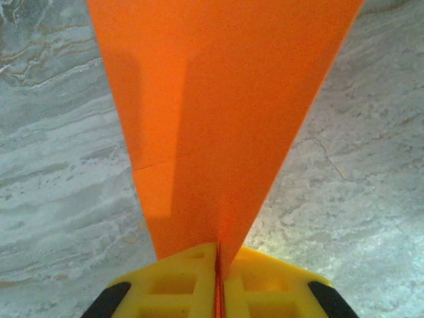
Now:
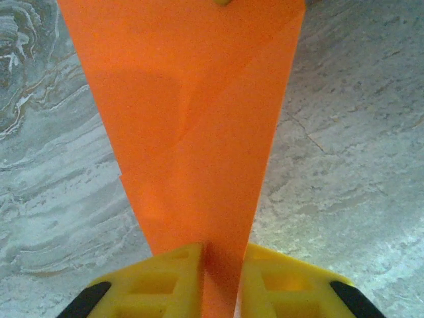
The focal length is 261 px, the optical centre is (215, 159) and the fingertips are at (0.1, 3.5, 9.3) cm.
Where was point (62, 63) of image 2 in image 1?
[53, 35]
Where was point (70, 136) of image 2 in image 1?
[53, 122]
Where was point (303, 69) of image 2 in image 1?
[330, 87]
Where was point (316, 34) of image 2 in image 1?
[348, 53]
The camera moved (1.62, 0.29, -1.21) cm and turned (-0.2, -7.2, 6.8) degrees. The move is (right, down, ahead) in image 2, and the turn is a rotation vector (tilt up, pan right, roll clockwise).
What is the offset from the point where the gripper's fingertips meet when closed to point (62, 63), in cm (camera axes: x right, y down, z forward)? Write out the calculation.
Match in image 1: (53, 35)
Lens distortion: small
With the camera's turn undone = (53, 35) rotated by (0.2, 7.2, -6.8) degrees = (83, 59)
Shift in x = 83 - 62 = 21 px
Pixels from centre = 83 - 215 = -132 px
Depth = (focal length * move right - pixels from centre * move ahead) / shift = (261 * 1.62 - (-132) * (-1.21)) / 21 = (422.82 - 159.72) / 21 = 263.1 / 21 = 12.5 cm
Right of the camera = (x - centre x) * depth / focal length = (62 - 215) * 12.5 / 261 = -7.3 cm
Down from the camera = (y - centre y) * depth / focal length = (63 - 159) * 12.5 / 261 = -4.6 cm
From the fingertips = (right, down, depth) - fingertips = (-7.3, -4.6, 12.5) - (0.1, 3.5, 9.3) = (-7.4, -8.1, 3.2) cm
If I closed now, would that point be between the fingertips? no
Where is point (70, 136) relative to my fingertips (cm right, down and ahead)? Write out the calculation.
Match in image 1: (53, 122)
Lens distortion: small
With the camera's turn undone = (53, 122) rotated by (0.2, 7.2, -6.8) degrees = (92, 140)
Shift in x = 92 - 70 = 22 px
Pixels from centre = 92 - 215 = -123 px
Depth = (focal length * move right - pixels from centre * move ahead) / shift = (261 * 1.62 - (-123) * (-1.21)) / 22 = (422.82 - 148.83) / 22 = 273.99 / 22 = 12.5 cm
Right of the camera = (x - centre x) * depth / focal length = (70 - 215) * 12.5 / 261 = -6.9 cm
Down from the camera = (y - centre y) * depth / focal length = (136 - 159) * 12.5 / 261 = -1.1 cm
From the fingertips = (right, down, depth) - fingertips = (-6.9, -1.1, 12.5) - (0.1, 3.5, 9.3) = (-7.0, -4.6, 3.2) cm
If I closed now, would that point be between the fingertips? no
